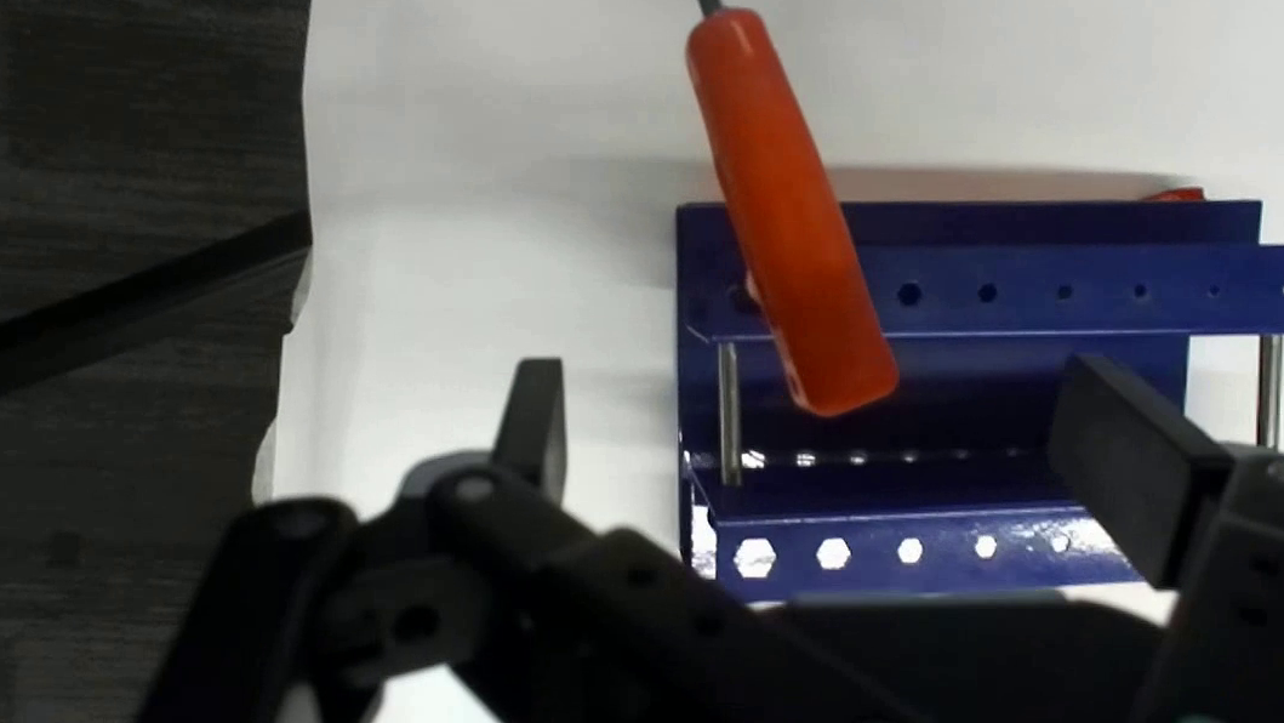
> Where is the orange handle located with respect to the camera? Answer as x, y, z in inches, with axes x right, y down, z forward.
0.9, -1.3, 7.1
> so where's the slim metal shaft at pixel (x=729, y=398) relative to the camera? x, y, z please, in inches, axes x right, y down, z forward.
0.7, 0.3, 10.9
